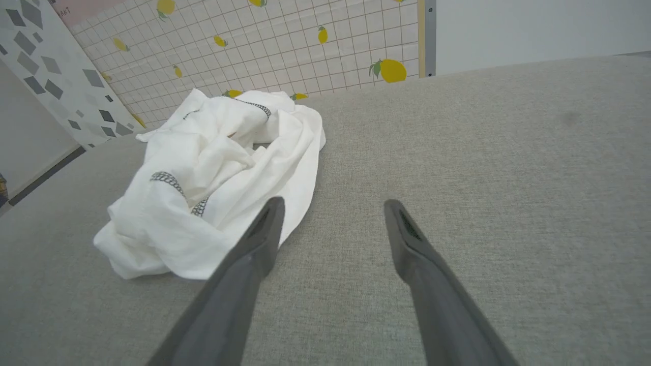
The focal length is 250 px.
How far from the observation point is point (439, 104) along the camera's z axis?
0.277m

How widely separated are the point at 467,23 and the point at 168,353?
109.9 cm

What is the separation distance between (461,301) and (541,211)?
5.19 inches

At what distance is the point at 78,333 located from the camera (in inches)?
6.90

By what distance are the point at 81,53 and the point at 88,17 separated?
0.175 metres

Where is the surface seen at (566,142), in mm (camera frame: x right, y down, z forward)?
(188, -30, 190)

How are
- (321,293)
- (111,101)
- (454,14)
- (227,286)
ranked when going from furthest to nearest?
(111,101) > (454,14) > (321,293) > (227,286)

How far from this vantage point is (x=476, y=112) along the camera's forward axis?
0.249 metres

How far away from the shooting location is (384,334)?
126mm

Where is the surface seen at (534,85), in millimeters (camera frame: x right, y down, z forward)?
(232, -106, 272)

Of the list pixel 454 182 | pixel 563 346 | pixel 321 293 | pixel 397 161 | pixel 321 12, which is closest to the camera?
pixel 563 346

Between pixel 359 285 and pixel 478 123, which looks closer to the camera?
pixel 359 285

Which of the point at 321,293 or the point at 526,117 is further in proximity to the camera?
the point at 526,117

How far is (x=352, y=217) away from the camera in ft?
0.601

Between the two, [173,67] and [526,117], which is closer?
[526,117]

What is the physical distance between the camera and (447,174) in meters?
0.191

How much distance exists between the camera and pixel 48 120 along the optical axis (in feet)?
4.923

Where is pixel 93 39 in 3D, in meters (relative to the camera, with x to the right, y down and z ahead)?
(-0.888, -0.537, 0.914)

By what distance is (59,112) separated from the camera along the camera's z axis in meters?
1.200

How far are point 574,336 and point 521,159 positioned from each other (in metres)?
0.124

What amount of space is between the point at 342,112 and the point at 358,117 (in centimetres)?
3.1

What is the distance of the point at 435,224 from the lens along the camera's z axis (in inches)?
6.35

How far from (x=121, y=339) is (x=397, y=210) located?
0.203 meters
